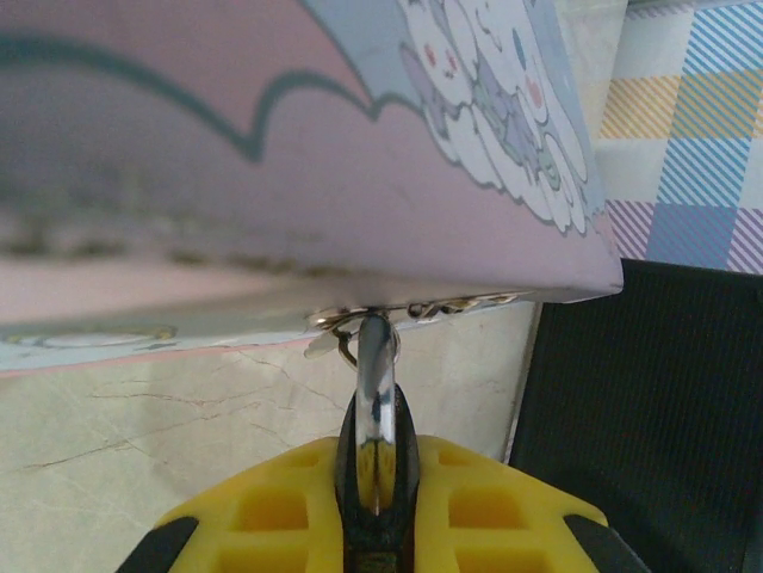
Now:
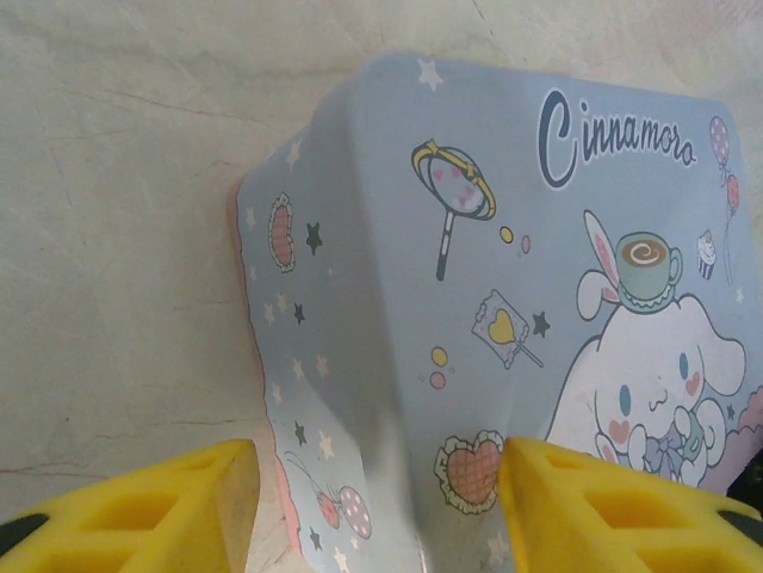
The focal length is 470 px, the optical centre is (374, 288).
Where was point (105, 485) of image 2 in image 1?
on the gripper
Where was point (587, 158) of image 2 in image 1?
out of view
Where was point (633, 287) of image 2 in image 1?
out of view
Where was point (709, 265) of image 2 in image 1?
out of view
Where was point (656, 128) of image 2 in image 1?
out of view
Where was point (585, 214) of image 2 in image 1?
out of view
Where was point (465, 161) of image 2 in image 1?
out of view
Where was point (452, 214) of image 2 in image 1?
out of view
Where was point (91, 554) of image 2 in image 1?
on the gripper
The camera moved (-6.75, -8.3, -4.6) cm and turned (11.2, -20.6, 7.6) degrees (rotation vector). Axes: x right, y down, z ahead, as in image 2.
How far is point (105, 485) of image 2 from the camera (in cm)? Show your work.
Match in image 1: it moves with the camera, so can't triangulate
Depth ≈ 7.2 cm
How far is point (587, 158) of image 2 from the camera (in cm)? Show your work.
Match in image 1: out of view, so can't triangulate
Depth ≈ 11.4 cm
